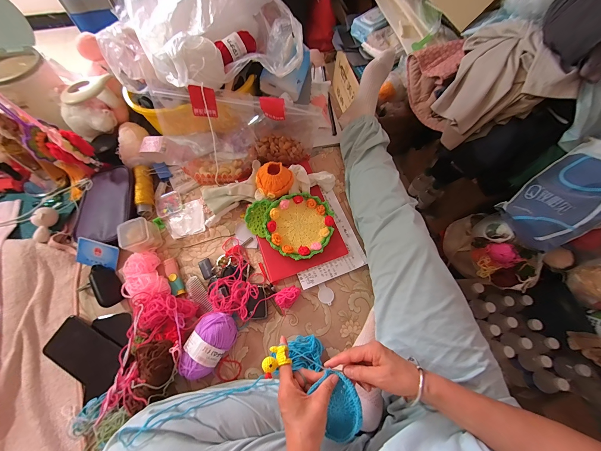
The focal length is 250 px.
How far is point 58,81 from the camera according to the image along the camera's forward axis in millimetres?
601

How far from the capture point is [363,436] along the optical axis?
40.3cm

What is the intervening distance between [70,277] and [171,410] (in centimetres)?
37.6

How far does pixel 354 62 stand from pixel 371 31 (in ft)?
0.421

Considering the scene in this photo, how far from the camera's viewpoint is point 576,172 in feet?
2.157

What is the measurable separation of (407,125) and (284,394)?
1065mm

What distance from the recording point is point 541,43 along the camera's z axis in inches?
24.25

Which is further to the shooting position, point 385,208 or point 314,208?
point 314,208

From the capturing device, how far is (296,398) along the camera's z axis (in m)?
0.340

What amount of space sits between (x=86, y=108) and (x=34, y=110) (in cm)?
14.7

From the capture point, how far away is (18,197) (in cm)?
60.2

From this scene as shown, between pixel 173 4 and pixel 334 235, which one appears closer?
pixel 173 4

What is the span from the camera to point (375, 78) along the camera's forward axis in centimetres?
63.6

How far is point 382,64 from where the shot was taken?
0.626 m

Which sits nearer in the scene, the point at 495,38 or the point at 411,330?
the point at 411,330

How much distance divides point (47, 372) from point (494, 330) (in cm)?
112.8

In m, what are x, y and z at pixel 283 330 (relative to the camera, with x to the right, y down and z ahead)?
(-0.033, 0.207, 0.500)

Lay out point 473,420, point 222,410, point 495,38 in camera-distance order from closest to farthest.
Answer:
point 473,420 < point 222,410 < point 495,38

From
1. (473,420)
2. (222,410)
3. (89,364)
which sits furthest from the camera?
(89,364)

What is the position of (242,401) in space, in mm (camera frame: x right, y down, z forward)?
(-87, 265, 382)

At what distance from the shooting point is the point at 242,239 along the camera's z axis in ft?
1.846

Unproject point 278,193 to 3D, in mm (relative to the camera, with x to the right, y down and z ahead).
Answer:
(-47, -69, 542)

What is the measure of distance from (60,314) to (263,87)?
0.632 meters
